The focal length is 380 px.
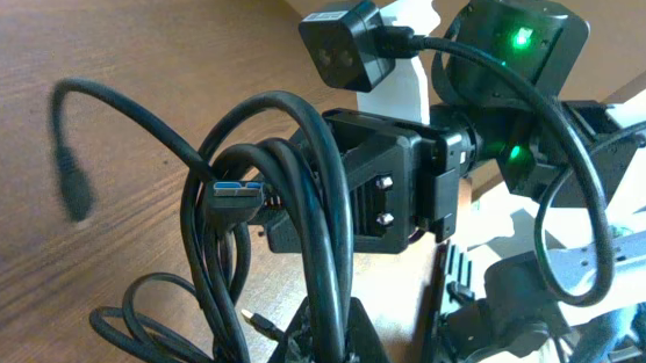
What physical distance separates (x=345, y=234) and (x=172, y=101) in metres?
0.448

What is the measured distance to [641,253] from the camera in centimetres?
32.4

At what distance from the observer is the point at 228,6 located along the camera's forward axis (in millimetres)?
723

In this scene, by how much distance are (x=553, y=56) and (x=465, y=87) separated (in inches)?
2.01

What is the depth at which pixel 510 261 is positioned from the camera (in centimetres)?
40.7

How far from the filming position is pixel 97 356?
26.8 cm

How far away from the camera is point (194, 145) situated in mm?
446

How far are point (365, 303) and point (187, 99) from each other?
1.117 feet

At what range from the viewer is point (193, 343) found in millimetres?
308

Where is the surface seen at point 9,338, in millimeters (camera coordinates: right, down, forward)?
(-201, 101, 249)

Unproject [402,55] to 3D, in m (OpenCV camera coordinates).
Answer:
(0.040, -0.063, 0.186)

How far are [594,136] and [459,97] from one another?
0.105 meters

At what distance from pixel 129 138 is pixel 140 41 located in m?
0.180

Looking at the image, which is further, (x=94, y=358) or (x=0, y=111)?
(x=0, y=111)

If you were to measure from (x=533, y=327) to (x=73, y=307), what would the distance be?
40.7cm

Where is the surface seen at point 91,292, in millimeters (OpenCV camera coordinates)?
(-176, 85, 291)

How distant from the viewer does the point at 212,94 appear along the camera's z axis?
52.6cm

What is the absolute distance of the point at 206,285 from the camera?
156 mm

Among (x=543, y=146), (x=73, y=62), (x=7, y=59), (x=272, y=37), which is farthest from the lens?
(x=272, y=37)

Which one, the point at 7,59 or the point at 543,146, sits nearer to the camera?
the point at 543,146

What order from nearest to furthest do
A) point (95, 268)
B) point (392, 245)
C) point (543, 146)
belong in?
point (392, 245)
point (543, 146)
point (95, 268)

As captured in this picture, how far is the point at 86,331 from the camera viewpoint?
0.274 metres
